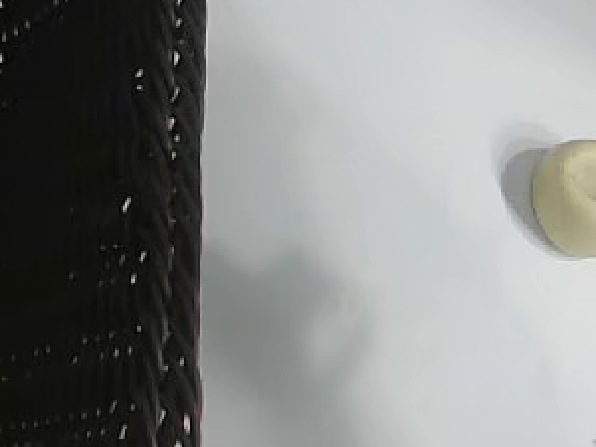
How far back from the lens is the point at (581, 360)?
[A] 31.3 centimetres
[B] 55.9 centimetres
[B] 55.9 centimetres
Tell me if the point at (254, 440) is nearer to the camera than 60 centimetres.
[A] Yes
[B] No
[A] Yes
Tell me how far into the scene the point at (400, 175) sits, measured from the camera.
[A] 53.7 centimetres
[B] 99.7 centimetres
[A] 53.7 centimetres
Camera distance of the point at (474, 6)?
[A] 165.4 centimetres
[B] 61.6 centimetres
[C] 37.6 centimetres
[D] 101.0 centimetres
[B] 61.6 centimetres
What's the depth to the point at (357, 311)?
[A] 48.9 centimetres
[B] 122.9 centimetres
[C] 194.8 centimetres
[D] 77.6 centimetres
[A] 48.9 centimetres
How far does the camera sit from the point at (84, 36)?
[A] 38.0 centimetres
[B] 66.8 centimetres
[A] 38.0 centimetres
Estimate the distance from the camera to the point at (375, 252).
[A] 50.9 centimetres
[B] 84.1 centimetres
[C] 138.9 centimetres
[A] 50.9 centimetres
